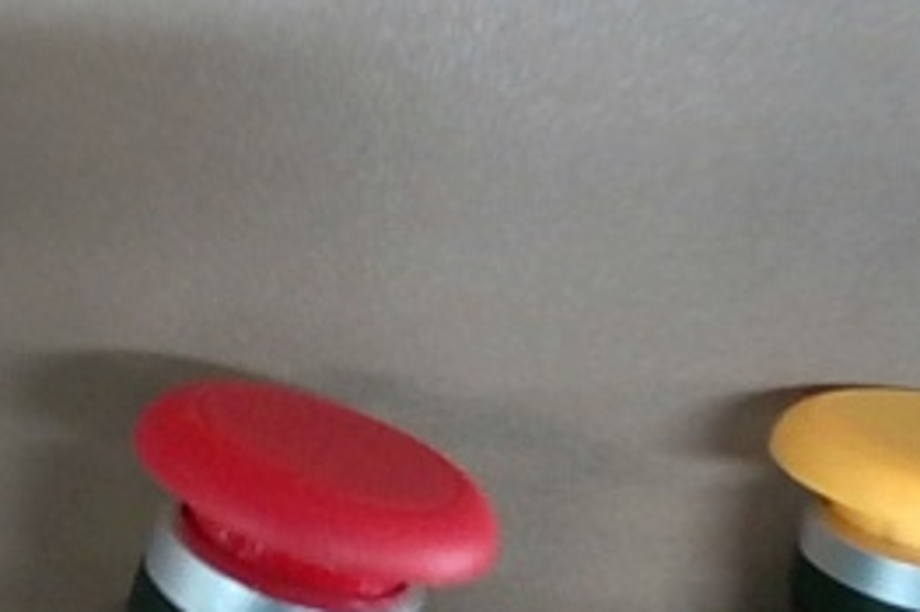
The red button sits 0.13 m from the camera.
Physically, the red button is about 0.04 m in length.
